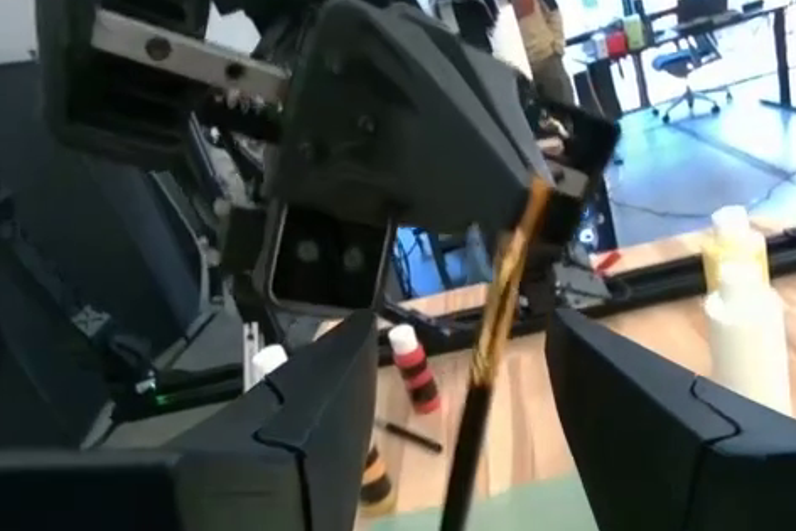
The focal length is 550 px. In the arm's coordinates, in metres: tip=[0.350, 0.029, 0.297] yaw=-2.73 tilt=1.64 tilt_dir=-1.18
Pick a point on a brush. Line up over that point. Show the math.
Brush: at (489, 341)
Going straight down, the gripper lands: below the image
Gap right in the image ≈ 0.002 m
Gap up in the image ≈ 0.010 m
Image right, in the arm's axes = (cos(yaw), sin(yaw)) = (cos(-2.73), sin(-2.73)) = (-0.916, -0.400)
Image up, in the arm's axes = (-sin(yaw), cos(yaw)) = (0.400, -0.916)
Move = gap right * image right + gap up * image up = 0.002 * (-0.916, -0.400) + 0.010 * (0.400, -0.916) = (0.002, -0.010) m
New position = tip + move = (0.350, 0.029) + (0.002, -0.010) = (0.352, 0.019) m
Length of the move = sqrt(0.002^2 + (-0.010)^2) = 0.010 m
Lined up to begin with (within 0.02 m)? 0.010 < 0.02, so yes
